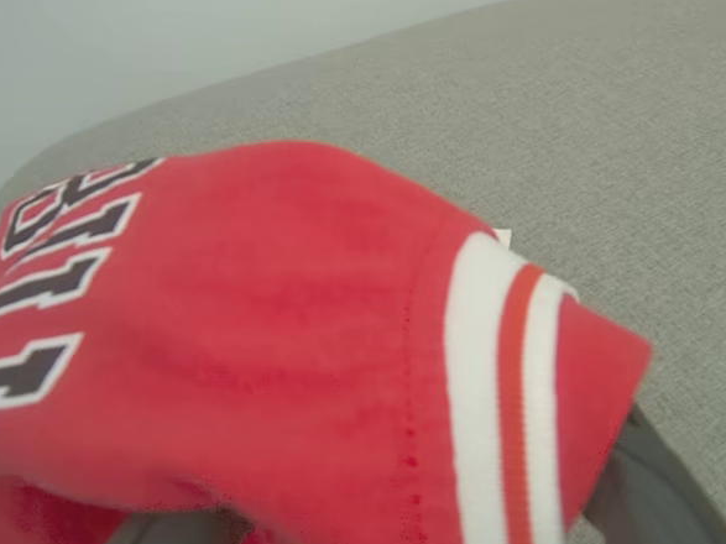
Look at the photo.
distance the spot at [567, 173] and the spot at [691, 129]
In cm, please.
My estimate is 9.1 centimeters.
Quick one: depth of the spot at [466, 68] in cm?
It's roughly 44.1 centimeters from the lens.
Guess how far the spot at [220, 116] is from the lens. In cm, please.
Roughly 45.3 centimeters from the viewpoint.
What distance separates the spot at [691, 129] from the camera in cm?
The camera is 37.0 centimeters from the spot at [691, 129].
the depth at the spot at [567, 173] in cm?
34.6 centimeters from the camera.
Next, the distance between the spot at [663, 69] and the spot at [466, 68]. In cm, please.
Around 13.0 centimeters.
